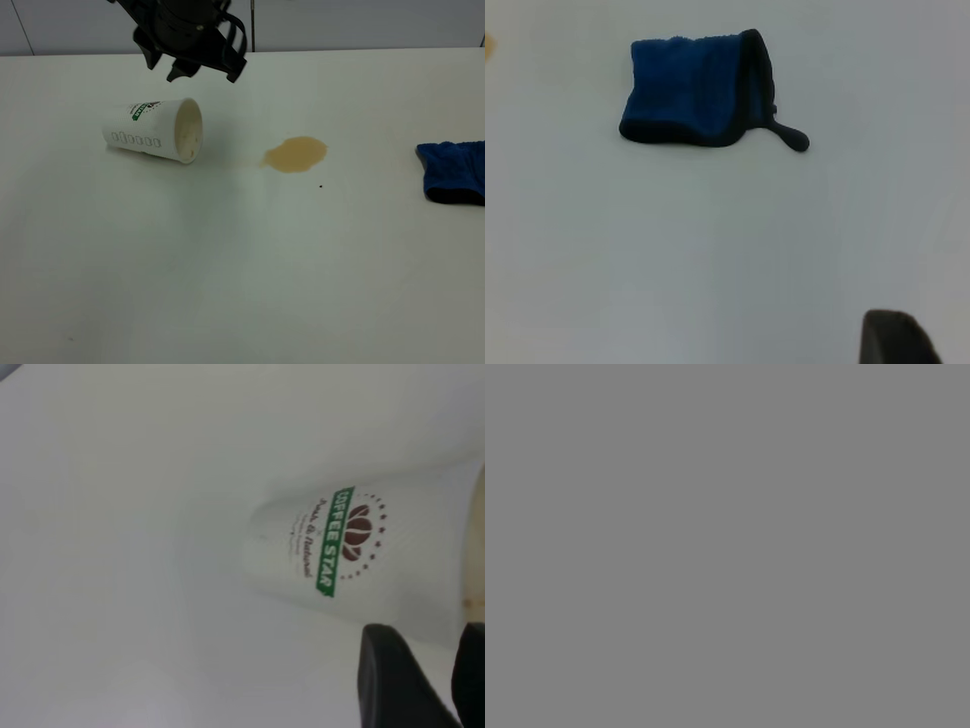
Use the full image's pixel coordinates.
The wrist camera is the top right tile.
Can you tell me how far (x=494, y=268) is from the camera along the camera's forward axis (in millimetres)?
501

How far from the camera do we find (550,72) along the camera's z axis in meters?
0.60

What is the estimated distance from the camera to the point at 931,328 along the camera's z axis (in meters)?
0.49

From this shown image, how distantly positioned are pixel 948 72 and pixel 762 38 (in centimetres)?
15.9

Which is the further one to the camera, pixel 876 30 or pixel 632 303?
pixel 876 30

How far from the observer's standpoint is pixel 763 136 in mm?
570

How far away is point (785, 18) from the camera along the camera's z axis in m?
0.64

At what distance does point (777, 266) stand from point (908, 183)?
0.409ft

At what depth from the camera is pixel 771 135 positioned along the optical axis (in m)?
0.57

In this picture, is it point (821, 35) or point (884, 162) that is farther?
point (821, 35)

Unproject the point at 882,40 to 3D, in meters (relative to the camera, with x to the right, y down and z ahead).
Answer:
(0.134, -0.124, 0.629)

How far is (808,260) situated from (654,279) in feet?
0.37

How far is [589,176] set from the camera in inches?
21.41

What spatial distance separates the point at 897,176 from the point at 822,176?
0.06 meters

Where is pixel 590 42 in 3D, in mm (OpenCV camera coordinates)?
(-121, -124, 617)

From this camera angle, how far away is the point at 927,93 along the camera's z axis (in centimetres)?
59.9

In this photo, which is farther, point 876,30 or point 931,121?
point 876,30

